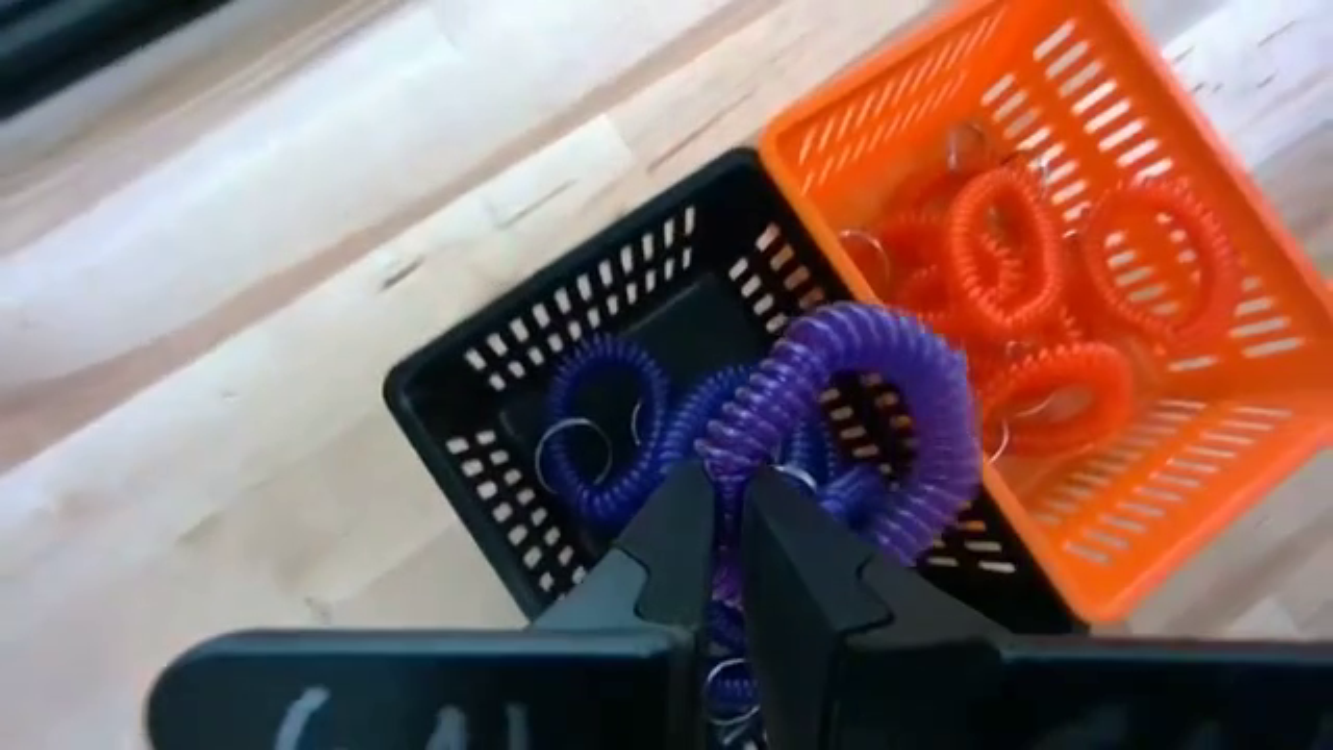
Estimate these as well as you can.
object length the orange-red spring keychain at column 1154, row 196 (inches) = 2
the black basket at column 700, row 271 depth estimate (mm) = 219
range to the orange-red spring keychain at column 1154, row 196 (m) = 0.20
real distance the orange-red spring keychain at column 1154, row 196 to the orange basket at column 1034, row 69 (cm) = 5
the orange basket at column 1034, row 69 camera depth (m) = 0.21
